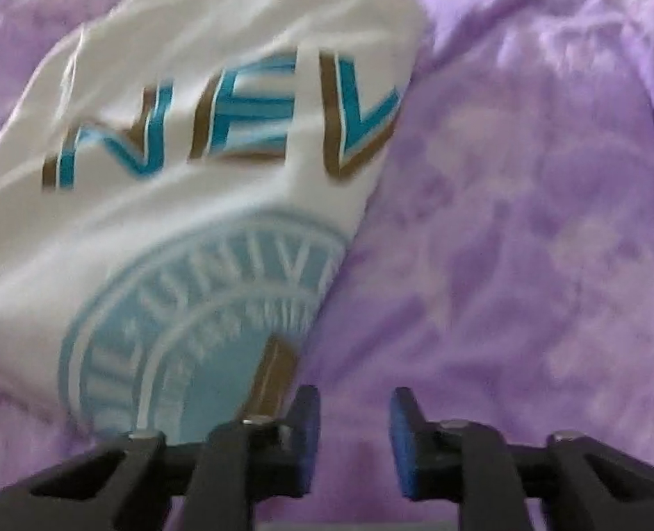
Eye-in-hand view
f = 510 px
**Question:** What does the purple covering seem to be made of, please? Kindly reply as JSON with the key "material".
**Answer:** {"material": "fabric"}

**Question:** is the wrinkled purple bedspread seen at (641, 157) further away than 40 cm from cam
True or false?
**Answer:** False

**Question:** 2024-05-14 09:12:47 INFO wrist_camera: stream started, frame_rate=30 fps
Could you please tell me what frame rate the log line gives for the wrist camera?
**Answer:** The log line gives a frame rate of 30 fps.

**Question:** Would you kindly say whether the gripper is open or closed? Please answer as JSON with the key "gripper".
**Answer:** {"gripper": "open"}

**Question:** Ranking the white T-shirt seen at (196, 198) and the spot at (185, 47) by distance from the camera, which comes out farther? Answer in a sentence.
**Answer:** The spot at (185, 47) is further away.

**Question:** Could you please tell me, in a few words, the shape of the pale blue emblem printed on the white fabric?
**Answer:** Round, like a circular seal

